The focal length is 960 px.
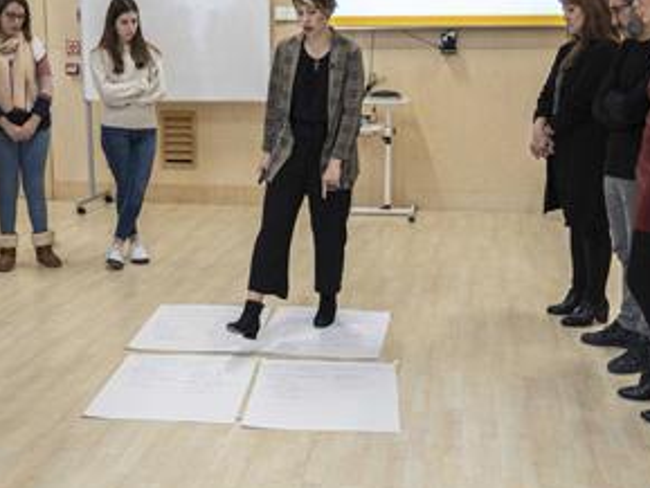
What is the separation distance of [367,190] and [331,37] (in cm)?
313

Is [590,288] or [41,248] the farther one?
[41,248]

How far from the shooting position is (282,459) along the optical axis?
2879mm

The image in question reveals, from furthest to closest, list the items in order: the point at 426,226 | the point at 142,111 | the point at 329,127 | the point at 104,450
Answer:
the point at 426,226 > the point at 142,111 > the point at 329,127 > the point at 104,450

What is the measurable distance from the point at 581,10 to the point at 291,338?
1.72 meters

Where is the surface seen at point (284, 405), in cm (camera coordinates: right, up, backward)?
(-14, -54, -324)

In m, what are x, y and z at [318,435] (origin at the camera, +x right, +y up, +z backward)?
(-0.02, -0.59, -3.04)

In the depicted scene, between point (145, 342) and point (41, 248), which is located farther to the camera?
point (41, 248)

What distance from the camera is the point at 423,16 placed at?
20.5 ft

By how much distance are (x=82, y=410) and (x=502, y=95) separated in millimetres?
4022

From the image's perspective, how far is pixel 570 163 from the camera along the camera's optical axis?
389cm

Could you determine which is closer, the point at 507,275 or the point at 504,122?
the point at 507,275

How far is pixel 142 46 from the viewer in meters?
4.89

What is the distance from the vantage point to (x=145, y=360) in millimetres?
3660

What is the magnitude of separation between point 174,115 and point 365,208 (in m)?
1.50

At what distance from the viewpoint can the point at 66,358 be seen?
146 inches

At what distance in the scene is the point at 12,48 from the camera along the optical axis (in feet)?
15.3

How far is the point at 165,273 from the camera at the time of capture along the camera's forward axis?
492 cm

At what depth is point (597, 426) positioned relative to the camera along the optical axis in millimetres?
3131

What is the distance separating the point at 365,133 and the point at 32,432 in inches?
141

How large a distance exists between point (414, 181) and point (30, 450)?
13.4 ft

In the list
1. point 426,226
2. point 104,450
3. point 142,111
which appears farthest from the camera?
point 426,226

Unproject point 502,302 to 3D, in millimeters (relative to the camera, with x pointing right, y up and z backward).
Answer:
(818, -267, -4475)
